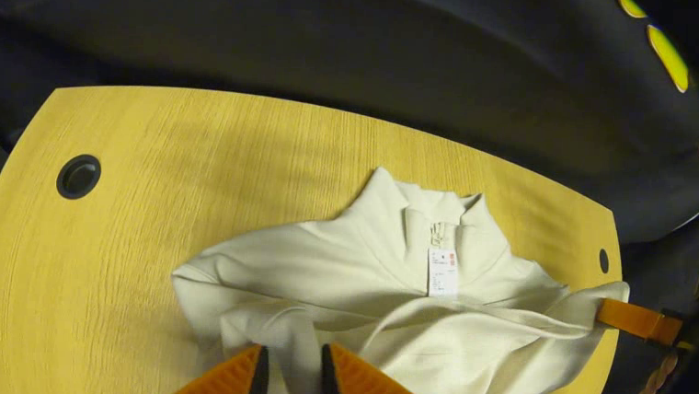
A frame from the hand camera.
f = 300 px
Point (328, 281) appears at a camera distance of 210 millimeters.
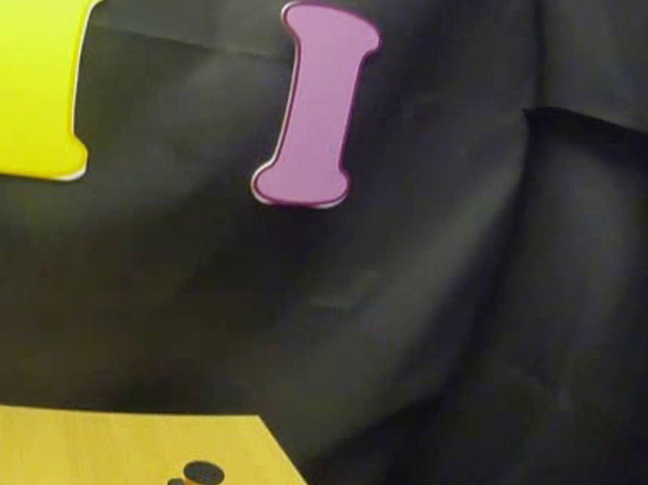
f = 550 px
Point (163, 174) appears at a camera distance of 651 millimeters.
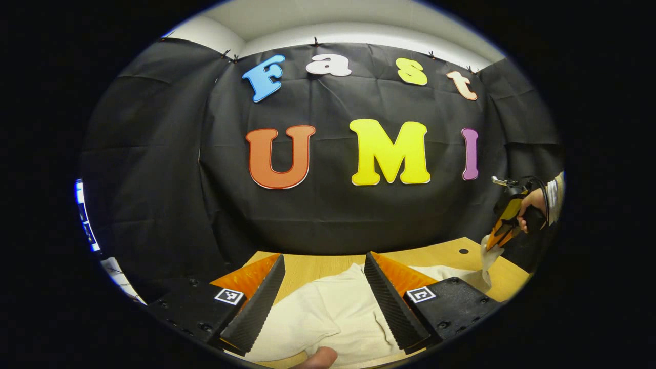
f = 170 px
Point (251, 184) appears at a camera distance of 626 millimeters.
